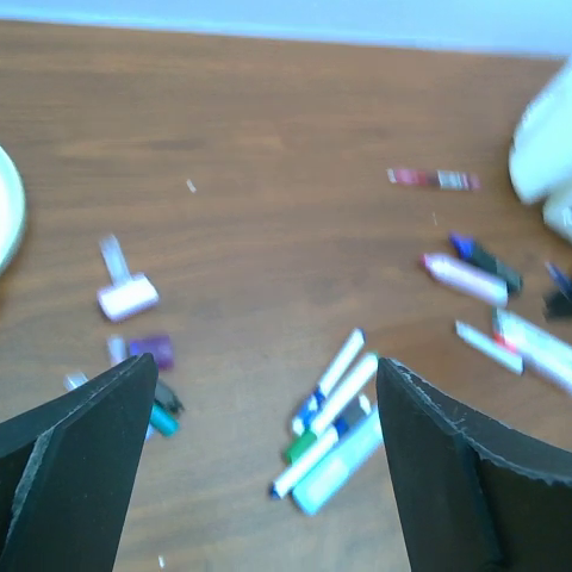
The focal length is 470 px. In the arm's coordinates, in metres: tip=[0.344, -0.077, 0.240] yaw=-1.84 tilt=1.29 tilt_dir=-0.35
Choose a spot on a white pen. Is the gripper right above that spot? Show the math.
White pen: at (360, 374)
Going straight down, the gripper lands at: (194, 447)
Gap right in the image ≈ 0.138 m
Gap up in the image ≈ 0.064 m
Image right, in the arm's axes = (cos(yaw), sin(yaw)) = (cos(-1.84), sin(-1.84)) = (-0.266, -0.964)
Image up, in the arm's axes = (-sin(yaw), cos(yaw)) = (0.964, -0.266)
Move = gap right × image right + gap up × image up = 0.138 × (-0.266, -0.964) + 0.064 × (0.964, -0.266) = (0.025, -0.150) m
New position = tip + move = (0.344, -0.077) + (0.025, -0.150) = (0.369, -0.227) m
Length of the move = √(0.025² + (-0.150)²) = 0.152 m
Lined up (within 0.02 m)? 0.152 ≥ 0.02, so no
